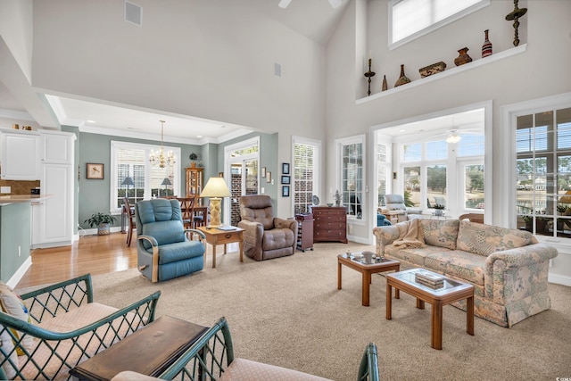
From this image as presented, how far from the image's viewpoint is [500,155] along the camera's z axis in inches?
153

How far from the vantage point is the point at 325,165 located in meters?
6.56

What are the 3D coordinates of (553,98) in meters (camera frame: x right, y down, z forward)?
(3.51, -1.20, 3.40)

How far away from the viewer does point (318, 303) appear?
2797mm

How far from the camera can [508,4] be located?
3957 mm

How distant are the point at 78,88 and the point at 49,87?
0.96 ft

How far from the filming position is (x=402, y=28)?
210 inches

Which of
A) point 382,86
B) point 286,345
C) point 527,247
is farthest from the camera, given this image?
point 382,86

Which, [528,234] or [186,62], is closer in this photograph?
[528,234]

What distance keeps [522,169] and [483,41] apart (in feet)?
7.08

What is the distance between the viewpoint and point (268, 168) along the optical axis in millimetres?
5969

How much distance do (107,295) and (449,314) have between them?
3700 millimetres

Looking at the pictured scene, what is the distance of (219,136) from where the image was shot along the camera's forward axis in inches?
322

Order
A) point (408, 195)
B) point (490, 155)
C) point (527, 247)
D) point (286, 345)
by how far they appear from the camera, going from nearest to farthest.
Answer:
point (286, 345), point (527, 247), point (490, 155), point (408, 195)

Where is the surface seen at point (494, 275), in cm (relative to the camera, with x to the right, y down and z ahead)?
(192, 78, 239)

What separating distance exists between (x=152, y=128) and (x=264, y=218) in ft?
14.5

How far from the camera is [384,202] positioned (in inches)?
325

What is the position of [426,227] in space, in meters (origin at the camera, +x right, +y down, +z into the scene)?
(2.04, 0.54, 3.75)

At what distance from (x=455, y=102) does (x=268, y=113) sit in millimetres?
3403

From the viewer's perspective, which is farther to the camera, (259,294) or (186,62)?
(186,62)

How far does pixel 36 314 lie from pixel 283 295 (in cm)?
244

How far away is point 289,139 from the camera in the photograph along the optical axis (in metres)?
5.91

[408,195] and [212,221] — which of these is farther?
[408,195]
